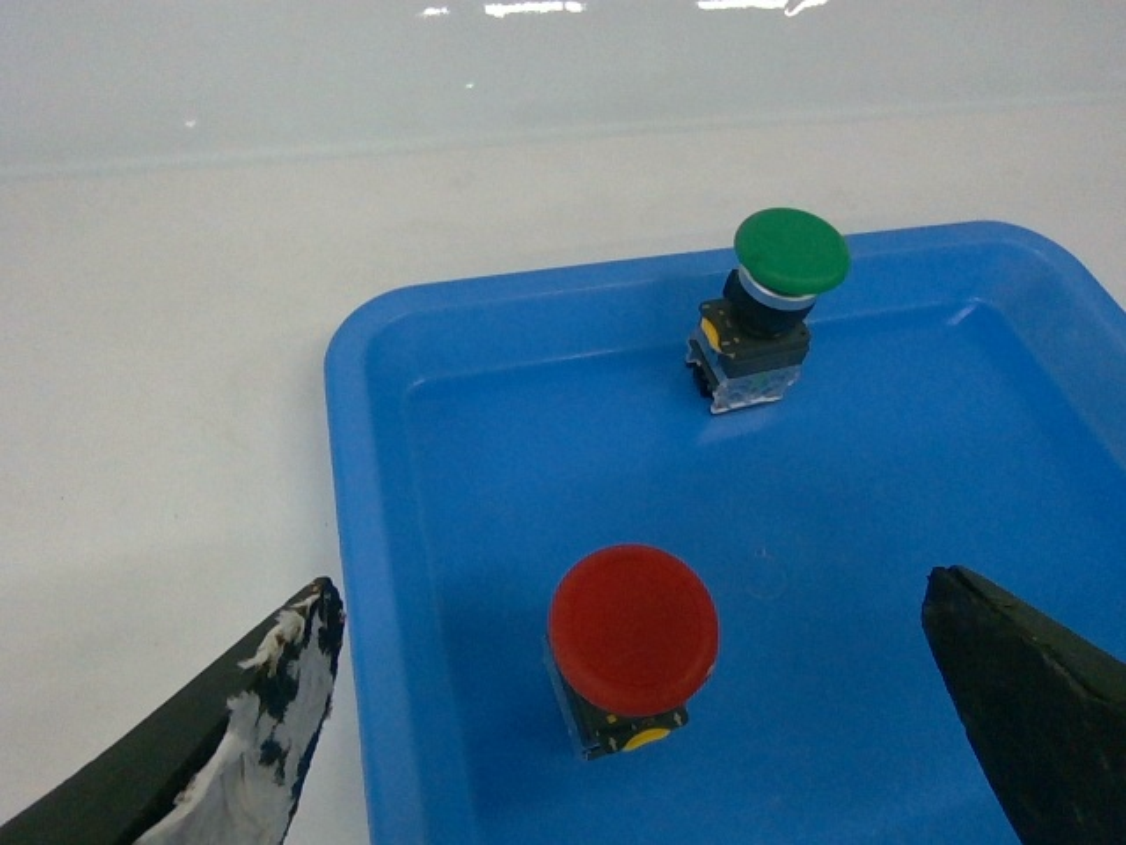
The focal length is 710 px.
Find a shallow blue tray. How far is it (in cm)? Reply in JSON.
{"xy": [440, 529], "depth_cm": 24.7}
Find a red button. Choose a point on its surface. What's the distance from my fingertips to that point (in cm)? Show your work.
Where the fingertips would meet: pixel (643, 600), depth ≈ 10.0 cm
Red button: pixel (634, 627), depth ≈ 15.6 cm
Ahead = object depth − fingertip depth = 15.6 − 10.0 = 5.6 cm
Right of the fingertips ≈ 0.3 cm
Down from the fingertips ≈ 1.9 cm
Total distance = √(ahead² + right² + down²) = √(5.6² + 0.3² + 1.9²) = 5.9 cm
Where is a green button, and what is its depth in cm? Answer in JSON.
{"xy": [787, 256], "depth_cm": 22.8}
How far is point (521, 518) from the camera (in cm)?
25.2
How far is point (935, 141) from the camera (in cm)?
42.0
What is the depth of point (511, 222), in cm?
34.2
